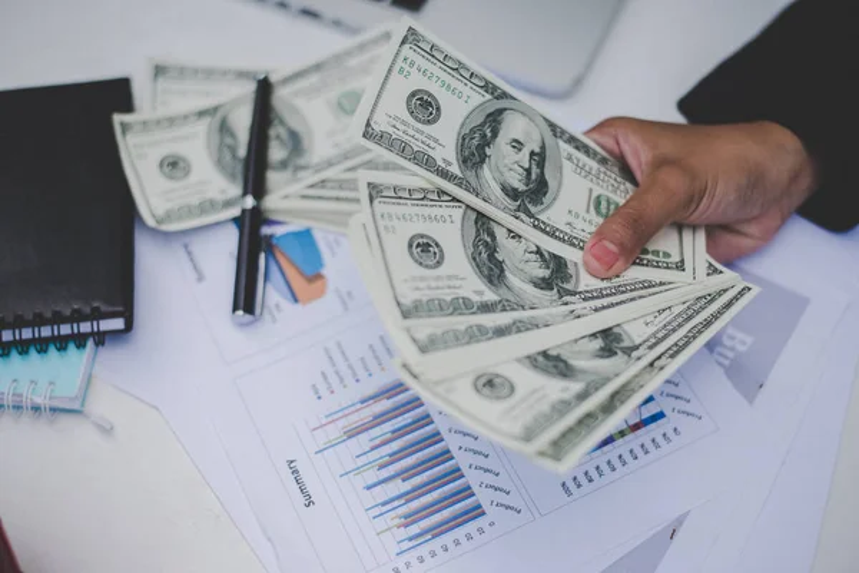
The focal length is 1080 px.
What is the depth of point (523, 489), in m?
0.521
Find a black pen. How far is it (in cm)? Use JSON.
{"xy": [254, 214], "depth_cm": 57.0}
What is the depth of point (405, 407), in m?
0.538
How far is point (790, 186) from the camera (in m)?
0.598
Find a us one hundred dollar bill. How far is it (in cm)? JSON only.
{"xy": [500, 327], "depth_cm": 49.2}
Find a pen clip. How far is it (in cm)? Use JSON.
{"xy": [259, 281], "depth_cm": 56.8}
